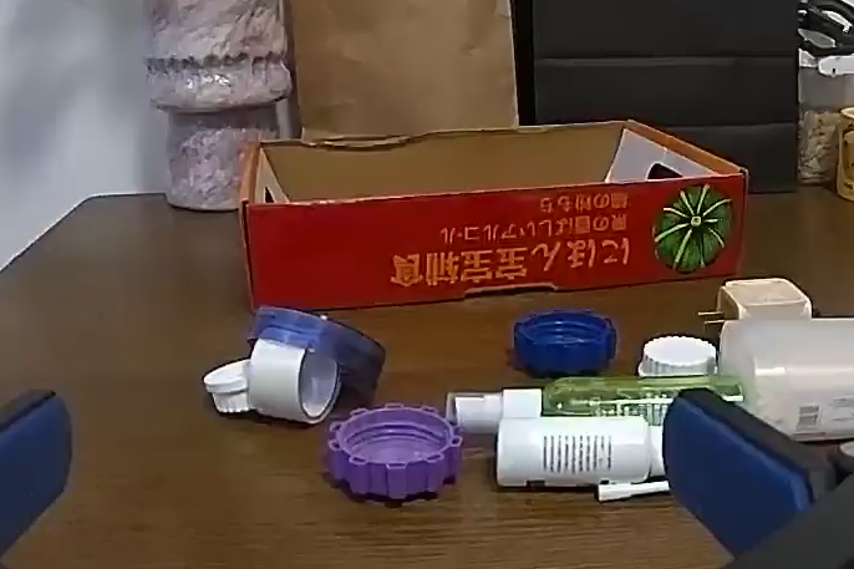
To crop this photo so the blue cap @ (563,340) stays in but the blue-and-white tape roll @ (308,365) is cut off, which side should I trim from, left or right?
Left.
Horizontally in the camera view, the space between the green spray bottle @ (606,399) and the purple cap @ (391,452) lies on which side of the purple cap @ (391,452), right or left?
Right.
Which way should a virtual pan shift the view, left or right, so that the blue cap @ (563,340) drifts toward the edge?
Left.
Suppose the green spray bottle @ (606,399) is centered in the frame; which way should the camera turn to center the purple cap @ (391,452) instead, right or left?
Left.
